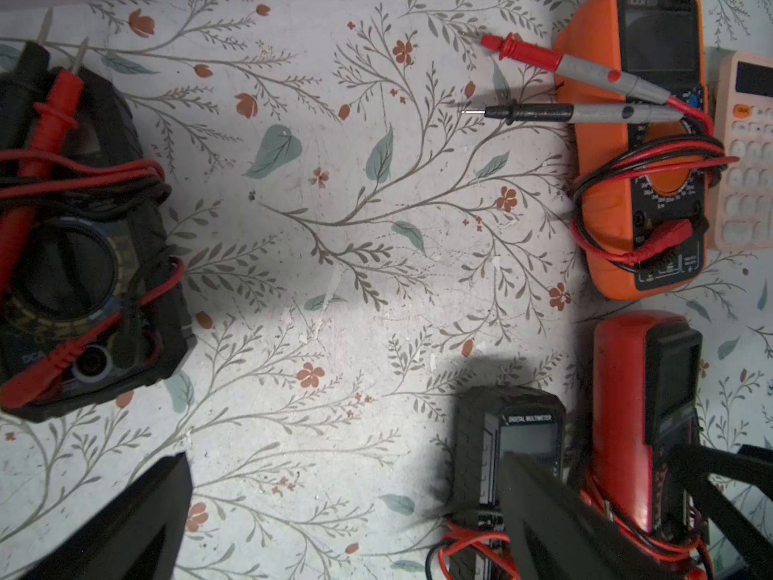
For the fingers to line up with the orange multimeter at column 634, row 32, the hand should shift 17 cm to the right.
